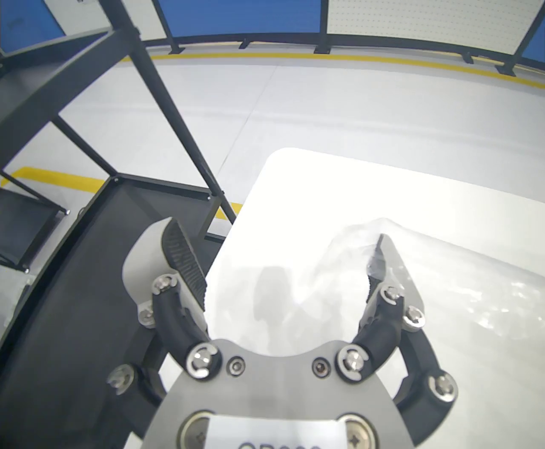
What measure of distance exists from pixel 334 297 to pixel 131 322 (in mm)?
442

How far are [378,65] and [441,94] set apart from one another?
52.9 cm

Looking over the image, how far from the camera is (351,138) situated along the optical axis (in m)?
1.151

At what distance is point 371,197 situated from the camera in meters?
0.243

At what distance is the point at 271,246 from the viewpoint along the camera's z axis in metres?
0.226

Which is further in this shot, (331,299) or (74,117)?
(74,117)

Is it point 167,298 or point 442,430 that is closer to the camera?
point 167,298

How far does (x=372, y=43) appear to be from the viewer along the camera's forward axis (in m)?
1.556

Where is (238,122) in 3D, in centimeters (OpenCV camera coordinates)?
(-25.3, -66.1, 129.3)

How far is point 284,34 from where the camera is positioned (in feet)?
5.381

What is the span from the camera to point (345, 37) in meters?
1.568

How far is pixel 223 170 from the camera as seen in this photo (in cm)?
111.0

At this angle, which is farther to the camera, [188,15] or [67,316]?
[188,15]

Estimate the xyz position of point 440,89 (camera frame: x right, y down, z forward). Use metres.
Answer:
(1.124, -0.943, 1.318)

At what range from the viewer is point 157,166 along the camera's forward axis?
1161 mm

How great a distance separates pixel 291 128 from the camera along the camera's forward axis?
122.8 cm

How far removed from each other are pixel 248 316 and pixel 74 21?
3.217 meters

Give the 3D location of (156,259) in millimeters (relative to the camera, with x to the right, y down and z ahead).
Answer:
(-50, 14, 82)

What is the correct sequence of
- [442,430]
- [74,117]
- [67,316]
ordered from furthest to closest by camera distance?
[74,117] > [67,316] > [442,430]

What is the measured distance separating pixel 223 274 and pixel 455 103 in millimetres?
1802

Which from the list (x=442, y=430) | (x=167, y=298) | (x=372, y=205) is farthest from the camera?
(x=372, y=205)

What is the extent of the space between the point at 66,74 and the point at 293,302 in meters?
0.324

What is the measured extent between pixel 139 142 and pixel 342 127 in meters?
1.287
